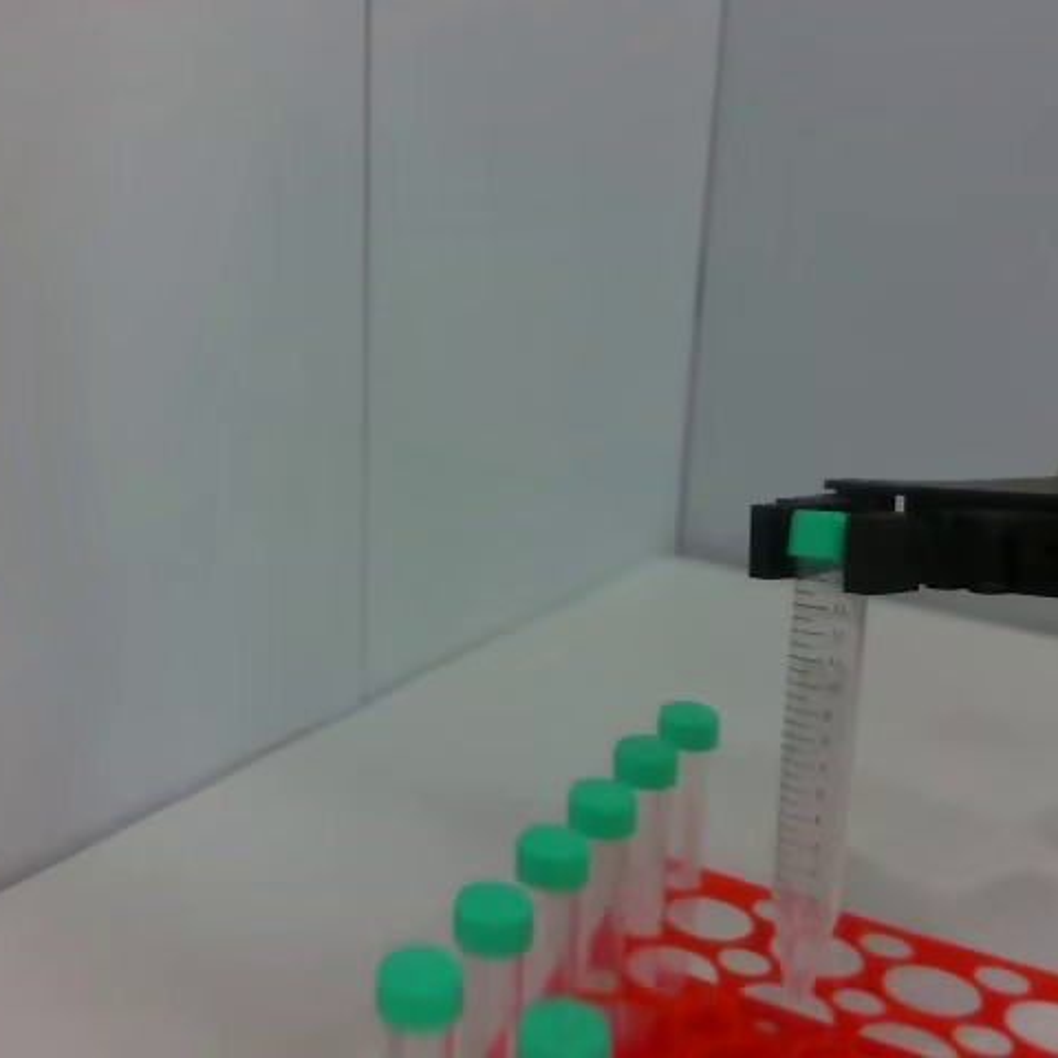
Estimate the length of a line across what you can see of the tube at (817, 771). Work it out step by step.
Physical span ≈ 15.9 cm
Edges: (807, 1006), (830, 513)
Span in pixels = √((830 − 807)² + (1006 − 513)²) = 494 px
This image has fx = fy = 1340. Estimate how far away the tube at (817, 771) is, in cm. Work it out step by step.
Depth = focal length × physical span ÷ span in pixels = 1340 × 15.9 ÷ 494 = 43.1 cm
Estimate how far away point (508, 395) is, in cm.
81.4
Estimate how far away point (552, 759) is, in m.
0.701
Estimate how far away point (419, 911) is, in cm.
56.2
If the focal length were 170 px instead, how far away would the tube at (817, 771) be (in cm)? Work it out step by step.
Depth = focal length × physical span ÷ span in pixels = 170 × 15.9 ÷ 494 = 5.5 cm
